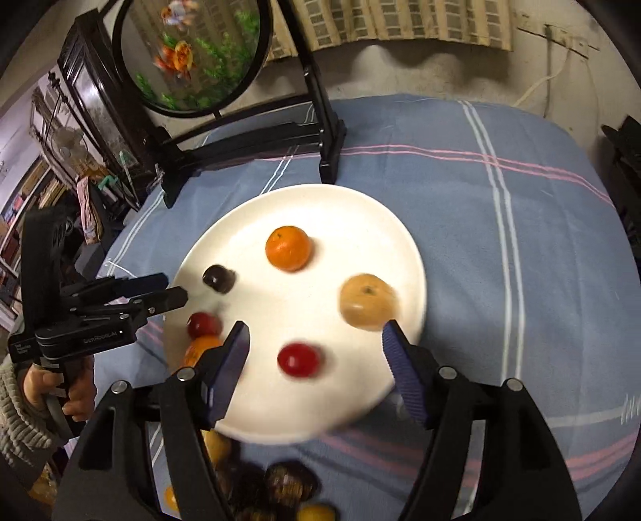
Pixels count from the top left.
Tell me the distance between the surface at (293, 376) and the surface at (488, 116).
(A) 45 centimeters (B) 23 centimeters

A

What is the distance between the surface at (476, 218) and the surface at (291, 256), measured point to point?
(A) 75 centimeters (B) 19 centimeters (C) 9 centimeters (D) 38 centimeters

B

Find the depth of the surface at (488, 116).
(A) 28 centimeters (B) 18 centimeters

A

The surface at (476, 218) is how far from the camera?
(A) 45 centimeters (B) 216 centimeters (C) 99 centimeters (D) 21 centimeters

D

